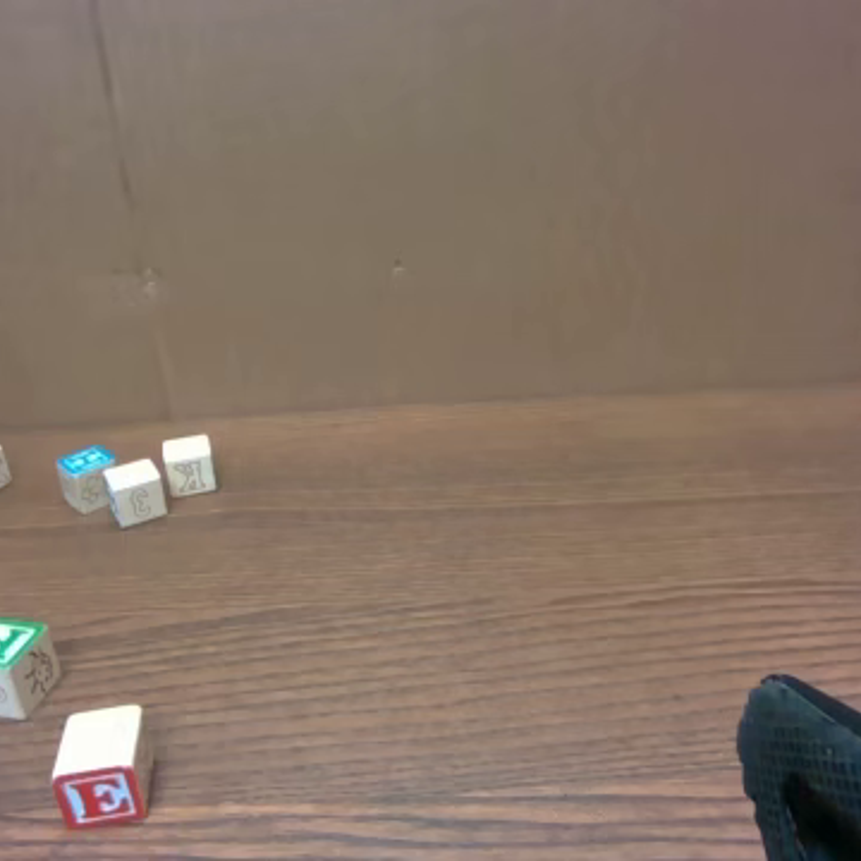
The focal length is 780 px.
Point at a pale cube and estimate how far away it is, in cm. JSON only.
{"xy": [135, 493], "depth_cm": 48.3}
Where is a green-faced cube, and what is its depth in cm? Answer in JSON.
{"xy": [8, 658], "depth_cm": 34.0}
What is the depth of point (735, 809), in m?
0.29
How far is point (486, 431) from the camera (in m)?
0.58
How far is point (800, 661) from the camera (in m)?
0.35
